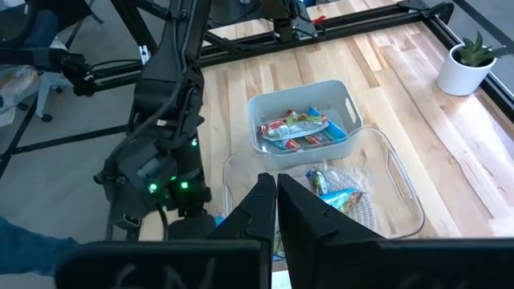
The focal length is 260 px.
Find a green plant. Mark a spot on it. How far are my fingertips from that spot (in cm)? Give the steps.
Where the fingertips would meet: pixel (280, 187), depth ≈ 10.9 cm
Green plant: pixel (477, 55), depth ≈ 48.5 cm
Ahead = object depth − fingertip depth = 48.5 − 10.9 = 37.6 cm
Right of the fingertips ≈ 40.6 cm
Down from the fingertips ≈ -18.1 cm
Total distance = √(ahead² + right² + down²) = √(37.6² + 40.6² + (-18.1)²) = 58.2 cm
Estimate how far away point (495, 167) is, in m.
0.44
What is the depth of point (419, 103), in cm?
54.4
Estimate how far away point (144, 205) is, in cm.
32.5
